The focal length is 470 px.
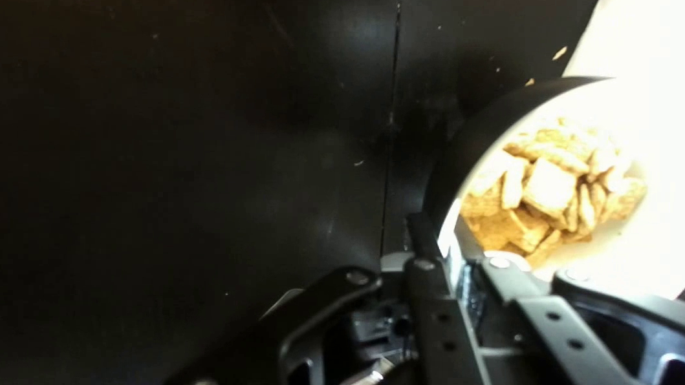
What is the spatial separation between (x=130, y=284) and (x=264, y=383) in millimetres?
178

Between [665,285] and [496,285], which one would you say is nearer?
[496,285]

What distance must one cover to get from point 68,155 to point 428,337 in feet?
0.616

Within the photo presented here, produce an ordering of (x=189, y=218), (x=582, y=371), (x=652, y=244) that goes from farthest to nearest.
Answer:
(x=189, y=218) > (x=652, y=244) > (x=582, y=371)

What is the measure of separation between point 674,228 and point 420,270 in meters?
0.136

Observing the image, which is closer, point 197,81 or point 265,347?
point 265,347

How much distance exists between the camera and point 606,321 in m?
0.111

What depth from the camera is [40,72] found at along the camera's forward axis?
197 millimetres

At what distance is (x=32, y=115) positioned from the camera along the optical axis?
8.01 inches

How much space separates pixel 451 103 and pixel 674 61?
11.0 centimetres

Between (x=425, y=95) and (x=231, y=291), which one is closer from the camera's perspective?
(x=425, y=95)

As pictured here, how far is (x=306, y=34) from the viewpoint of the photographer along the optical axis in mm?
202

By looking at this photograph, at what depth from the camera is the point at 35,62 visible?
0.642 feet

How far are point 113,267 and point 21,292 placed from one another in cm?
4.6

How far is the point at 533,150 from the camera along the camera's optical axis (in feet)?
0.652

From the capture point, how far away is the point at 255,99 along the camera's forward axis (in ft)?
0.689

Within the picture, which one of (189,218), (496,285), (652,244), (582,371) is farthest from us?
(189,218)

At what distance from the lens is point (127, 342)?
252mm

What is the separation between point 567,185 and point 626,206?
0.027m

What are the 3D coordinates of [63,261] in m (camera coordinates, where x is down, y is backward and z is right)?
(0.033, -0.231, -0.134)

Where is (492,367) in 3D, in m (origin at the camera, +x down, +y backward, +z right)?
(0.034, -0.091, 0.029)

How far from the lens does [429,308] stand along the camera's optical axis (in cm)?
10.1

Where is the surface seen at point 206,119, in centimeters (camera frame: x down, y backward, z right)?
(-3.3, -21.2, -6.0)
